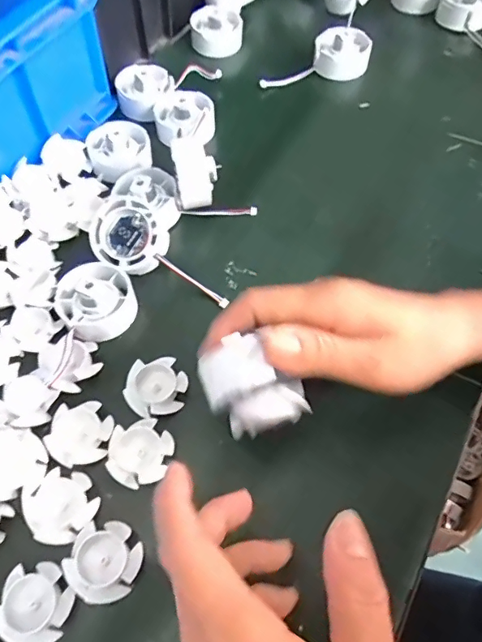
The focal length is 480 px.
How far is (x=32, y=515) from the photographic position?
26.8cm

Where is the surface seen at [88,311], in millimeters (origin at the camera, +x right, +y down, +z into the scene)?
(-109, -6, 337)

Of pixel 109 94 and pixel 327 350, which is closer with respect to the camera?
pixel 327 350

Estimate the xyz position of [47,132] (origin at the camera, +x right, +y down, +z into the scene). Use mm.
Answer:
(-165, -160, 408)

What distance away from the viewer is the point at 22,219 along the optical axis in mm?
388

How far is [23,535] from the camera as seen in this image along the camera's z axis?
264 millimetres

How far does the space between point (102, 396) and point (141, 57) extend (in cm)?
37.4

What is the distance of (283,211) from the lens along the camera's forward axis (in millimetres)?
406

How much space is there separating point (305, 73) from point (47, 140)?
0.269 metres

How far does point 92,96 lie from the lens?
44.8 centimetres

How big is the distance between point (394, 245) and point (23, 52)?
31.4 cm

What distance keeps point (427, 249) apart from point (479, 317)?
13.9 centimetres

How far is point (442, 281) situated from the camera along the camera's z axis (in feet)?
1.224

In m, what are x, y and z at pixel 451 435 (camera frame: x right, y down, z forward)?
(0.131, 0.072, 0.302)

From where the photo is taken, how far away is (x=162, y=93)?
476 mm

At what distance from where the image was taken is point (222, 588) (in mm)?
158

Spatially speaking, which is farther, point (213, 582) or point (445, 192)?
point (445, 192)

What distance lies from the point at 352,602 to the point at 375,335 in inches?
4.62

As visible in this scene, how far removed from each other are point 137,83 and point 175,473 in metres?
0.395

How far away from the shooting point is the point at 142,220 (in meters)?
0.354

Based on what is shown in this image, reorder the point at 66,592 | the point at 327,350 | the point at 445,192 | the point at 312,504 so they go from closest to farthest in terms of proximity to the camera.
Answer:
the point at 327,350 < the point at 66,592 < the point at 312,504 < the point at 445,192

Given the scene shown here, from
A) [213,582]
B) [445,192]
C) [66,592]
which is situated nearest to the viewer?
[213,582]
